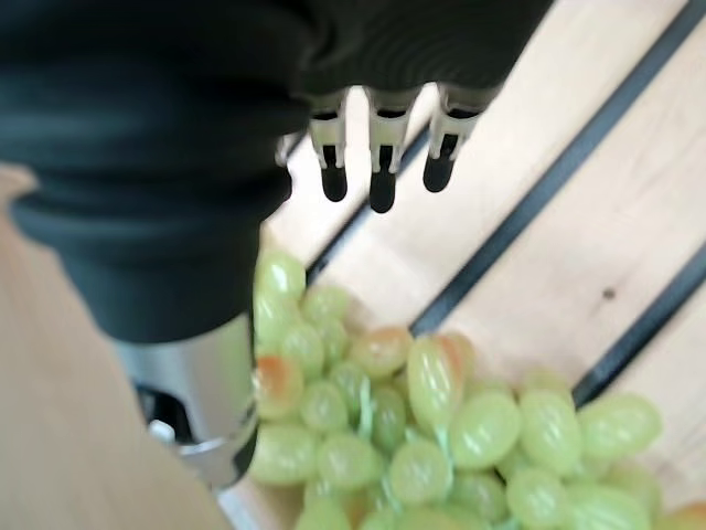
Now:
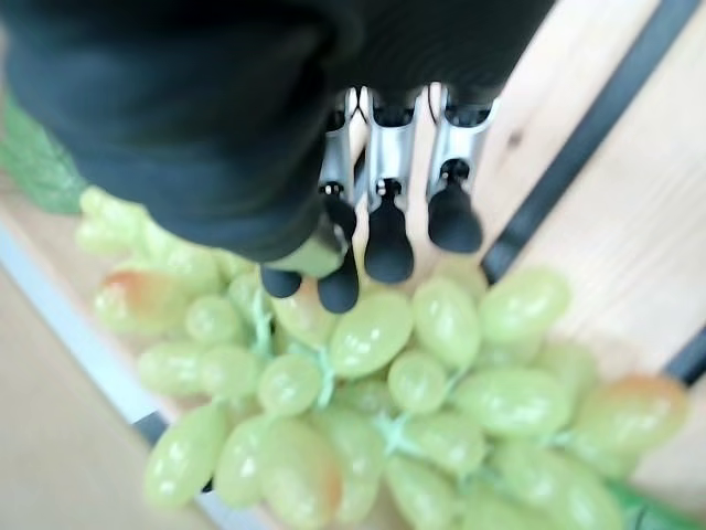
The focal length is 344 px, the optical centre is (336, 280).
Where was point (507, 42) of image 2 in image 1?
on the gripper
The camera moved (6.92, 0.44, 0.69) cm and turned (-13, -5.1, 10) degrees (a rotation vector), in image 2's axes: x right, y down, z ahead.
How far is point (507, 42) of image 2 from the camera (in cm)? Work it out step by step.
In image 1: it moves with the camera, so can't triangulate
Depth ≈ 6.2 cm
